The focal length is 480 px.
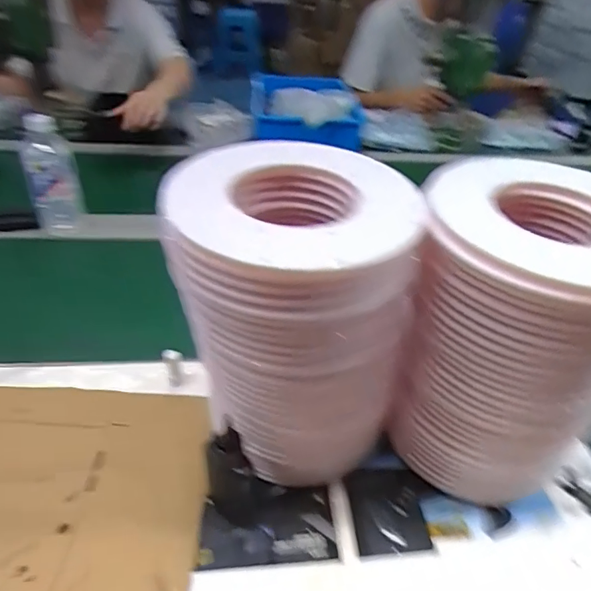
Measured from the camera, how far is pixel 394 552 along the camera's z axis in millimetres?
458

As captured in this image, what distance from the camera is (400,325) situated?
36.9cm

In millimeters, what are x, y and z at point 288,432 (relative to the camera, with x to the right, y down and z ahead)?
(-6, 120, 423)

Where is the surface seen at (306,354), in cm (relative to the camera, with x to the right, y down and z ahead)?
(0.8, 4.4, 35.4)

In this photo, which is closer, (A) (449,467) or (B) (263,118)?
(A) (449,467)

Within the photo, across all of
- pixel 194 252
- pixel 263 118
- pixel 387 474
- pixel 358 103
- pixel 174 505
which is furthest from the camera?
pixel 358 103

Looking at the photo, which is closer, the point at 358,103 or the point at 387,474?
the point at 387,474

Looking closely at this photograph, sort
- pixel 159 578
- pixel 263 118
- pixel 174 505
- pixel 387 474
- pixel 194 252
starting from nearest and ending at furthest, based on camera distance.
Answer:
pixel 194 252 → pixel 159 578 → pixel 174 505 → pixel 387 474 → pixel 263 118

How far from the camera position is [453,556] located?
0.458 m

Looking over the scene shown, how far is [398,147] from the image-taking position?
52.72 inches

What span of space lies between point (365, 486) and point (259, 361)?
0.234 m

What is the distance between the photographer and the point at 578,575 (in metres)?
0.459

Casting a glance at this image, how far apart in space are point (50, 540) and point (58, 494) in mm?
40

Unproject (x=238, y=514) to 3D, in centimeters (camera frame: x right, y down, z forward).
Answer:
(-5.6, 21.4, 47.1)

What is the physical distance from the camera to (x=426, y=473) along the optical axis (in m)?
0.504

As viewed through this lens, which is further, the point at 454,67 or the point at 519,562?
the point at 454,67

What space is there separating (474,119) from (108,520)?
4.402 ft

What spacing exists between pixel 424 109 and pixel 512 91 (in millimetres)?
528

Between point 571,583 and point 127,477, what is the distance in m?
0.438

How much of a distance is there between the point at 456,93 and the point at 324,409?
1.165 m

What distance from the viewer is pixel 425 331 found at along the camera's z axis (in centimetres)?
45.0

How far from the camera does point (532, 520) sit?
490mm

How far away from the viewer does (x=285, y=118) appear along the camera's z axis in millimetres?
1161
